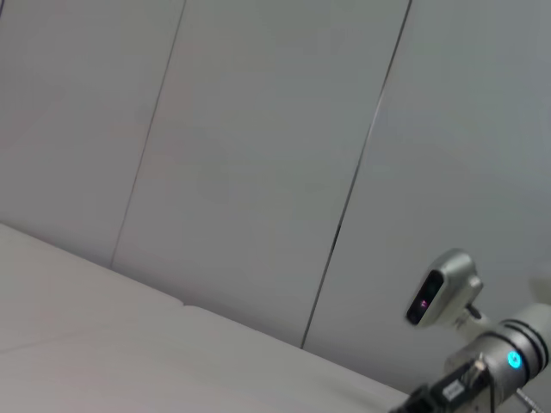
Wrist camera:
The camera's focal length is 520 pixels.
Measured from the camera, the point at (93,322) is 0.68 m away.
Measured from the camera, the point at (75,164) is 1.01 m away.
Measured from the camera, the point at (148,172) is 0.97 m away.
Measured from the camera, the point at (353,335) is 0.84 m away.
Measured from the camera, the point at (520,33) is 0.77 m away.
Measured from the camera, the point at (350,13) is 0.85 m away.
